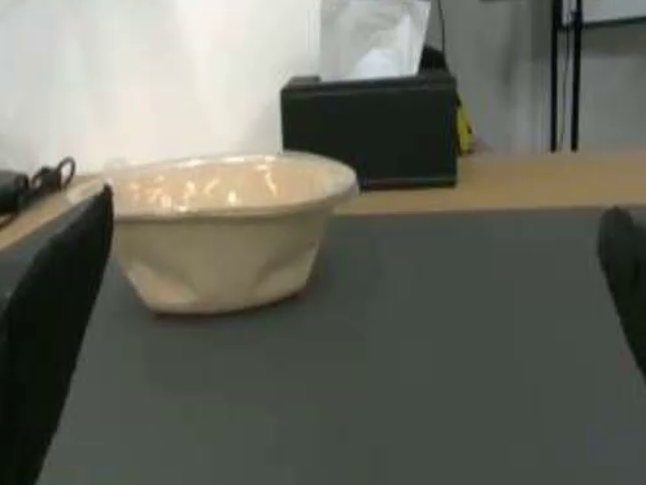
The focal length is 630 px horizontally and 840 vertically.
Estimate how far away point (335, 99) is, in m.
0.710
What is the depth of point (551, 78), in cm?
261.0
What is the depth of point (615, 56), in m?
2.740
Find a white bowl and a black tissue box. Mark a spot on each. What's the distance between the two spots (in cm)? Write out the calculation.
White bowl: at (222, 231), depth ~ 42.2 cm
Black tissue box: at (391, 127), depth ~ 71.1 cm
Offset across the image ~ 17.5 cm
Depth offset = 71.1 - 42.2 = 28.9 cm
Distance = sqrt(offset across the image**2 + depth offset**2) = sqrt(17.5**2 + 28.9**2) = 33.8 cm
